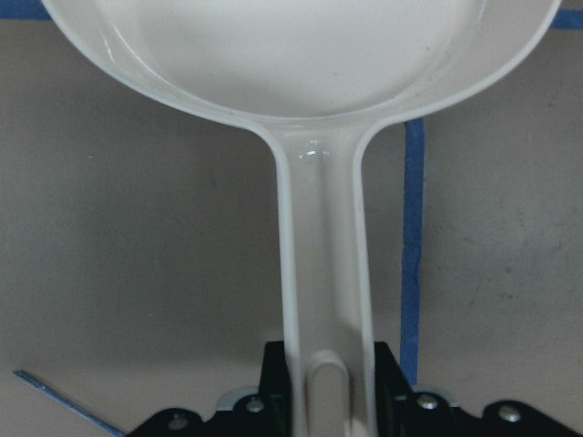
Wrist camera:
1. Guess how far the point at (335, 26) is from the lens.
I'd say 20.2 cm.
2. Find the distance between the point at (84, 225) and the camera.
Maybe 21.4 cm.
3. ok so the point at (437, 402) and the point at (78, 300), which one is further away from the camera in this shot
the point at (78, 300)
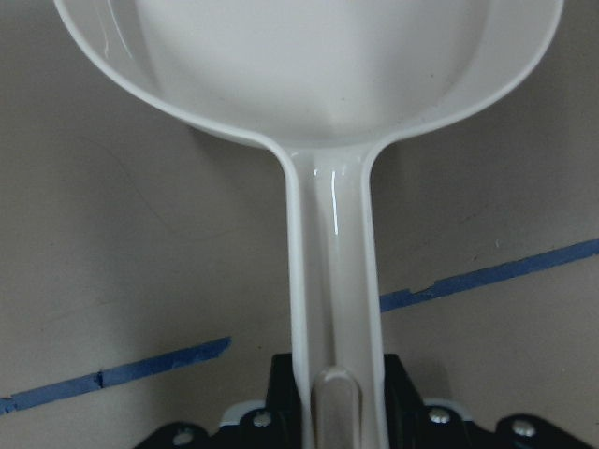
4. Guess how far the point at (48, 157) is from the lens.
I'd say 25.1 cm.
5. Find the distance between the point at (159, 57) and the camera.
Maybe 21.3 cm.
